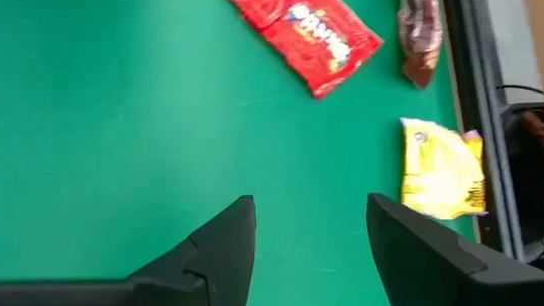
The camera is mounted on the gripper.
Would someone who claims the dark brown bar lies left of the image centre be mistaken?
Yes
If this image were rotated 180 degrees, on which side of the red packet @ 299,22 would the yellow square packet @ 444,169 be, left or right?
Left
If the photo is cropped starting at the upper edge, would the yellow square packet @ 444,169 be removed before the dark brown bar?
No
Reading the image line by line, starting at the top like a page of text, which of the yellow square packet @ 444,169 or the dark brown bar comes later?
The yellow square packet
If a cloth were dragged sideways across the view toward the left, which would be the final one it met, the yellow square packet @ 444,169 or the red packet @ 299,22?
The red packet
